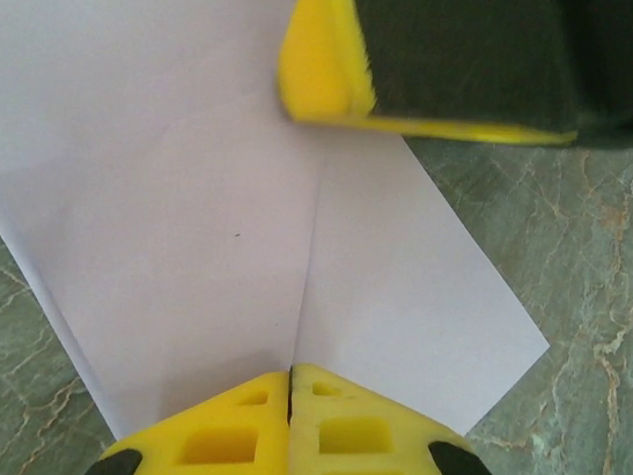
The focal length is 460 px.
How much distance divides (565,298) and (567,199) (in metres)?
0.03

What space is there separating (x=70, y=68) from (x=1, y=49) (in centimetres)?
1.5

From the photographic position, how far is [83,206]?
0.09m

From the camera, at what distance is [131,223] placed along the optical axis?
0.312ft

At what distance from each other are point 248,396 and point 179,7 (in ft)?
0.33

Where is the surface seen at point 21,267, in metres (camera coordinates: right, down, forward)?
(-0.057, 0.006, 0.085)

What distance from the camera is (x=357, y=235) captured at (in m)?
0.12

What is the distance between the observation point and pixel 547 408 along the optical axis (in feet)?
0.39

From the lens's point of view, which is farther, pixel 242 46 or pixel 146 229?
pixel 242 46

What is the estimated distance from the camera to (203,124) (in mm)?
109

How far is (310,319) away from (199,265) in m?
0.03

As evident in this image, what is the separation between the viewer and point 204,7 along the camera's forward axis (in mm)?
119

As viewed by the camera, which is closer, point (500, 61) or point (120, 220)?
point (500, 61)

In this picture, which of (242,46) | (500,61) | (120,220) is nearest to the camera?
(500,61)

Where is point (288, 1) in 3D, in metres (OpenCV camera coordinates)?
(-0.008, -0.069, 0.130)

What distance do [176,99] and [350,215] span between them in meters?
0.05

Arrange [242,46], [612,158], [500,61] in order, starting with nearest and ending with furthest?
[500,61] < [242,46] < [612,158]

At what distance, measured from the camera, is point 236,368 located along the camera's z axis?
95 mm

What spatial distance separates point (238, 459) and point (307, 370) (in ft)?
0.08

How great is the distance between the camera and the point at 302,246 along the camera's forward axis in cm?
10.8

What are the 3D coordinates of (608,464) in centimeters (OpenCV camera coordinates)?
(7.4, 5.7, 12.0)

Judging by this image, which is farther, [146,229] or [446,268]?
[446,268]

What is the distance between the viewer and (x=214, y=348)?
0.09 m
